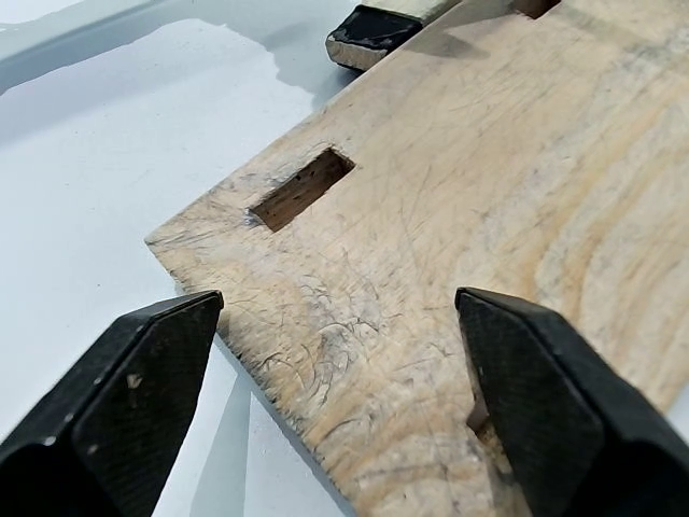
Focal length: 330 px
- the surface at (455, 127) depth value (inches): 4.9
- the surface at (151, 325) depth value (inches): 2.7
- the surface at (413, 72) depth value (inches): 5.3
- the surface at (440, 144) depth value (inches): 4.8
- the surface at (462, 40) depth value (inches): 5.6
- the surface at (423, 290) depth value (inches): 3.9
